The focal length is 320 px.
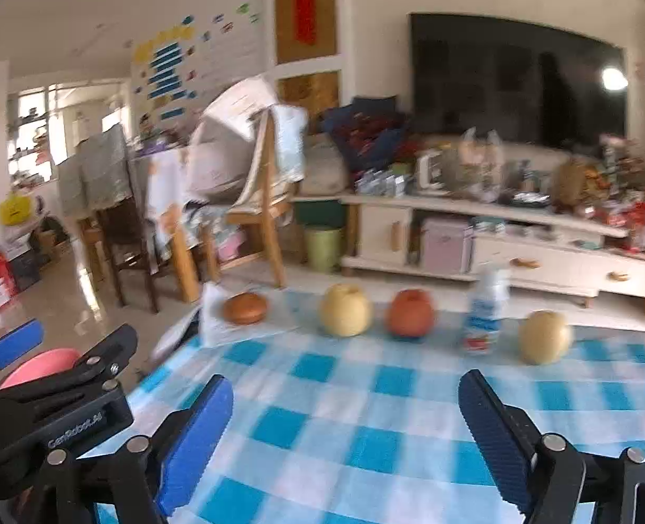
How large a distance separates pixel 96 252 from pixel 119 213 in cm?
79.0

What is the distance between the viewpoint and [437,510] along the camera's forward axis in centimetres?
21.1

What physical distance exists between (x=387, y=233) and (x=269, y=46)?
1383 millimetres

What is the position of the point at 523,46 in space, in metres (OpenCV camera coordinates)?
(0.970, -1.123, 1.117)

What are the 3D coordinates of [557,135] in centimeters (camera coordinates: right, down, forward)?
(117.1, -68.3, 123.2)

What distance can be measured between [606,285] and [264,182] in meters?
1.74

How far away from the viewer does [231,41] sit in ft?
5.77

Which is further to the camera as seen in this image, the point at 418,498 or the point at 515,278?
the point at 515,278

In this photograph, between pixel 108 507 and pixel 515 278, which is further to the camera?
pixel 515 278

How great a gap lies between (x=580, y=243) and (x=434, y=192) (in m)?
0.77

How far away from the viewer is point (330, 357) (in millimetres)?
440

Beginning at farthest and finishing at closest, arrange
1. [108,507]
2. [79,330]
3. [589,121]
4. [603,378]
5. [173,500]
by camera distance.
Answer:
[79,330] → [589,121] → [603,378] → [108,507] → [173,500]

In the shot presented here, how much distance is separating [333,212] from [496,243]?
827 millimetres

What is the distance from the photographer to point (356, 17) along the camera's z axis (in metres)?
1.43

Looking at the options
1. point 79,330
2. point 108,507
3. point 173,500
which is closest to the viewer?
point 173,500

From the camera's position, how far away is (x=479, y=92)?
1.32 meters

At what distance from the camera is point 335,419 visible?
333 millimetres

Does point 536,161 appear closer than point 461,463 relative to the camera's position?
No

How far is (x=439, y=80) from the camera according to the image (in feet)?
4.50

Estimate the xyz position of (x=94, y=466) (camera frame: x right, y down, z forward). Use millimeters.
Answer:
(-68, 57, 62)

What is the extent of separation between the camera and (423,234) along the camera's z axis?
141.8 centimetres

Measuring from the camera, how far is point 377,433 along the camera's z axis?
1.012 ft

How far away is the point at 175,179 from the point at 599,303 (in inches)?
87.40
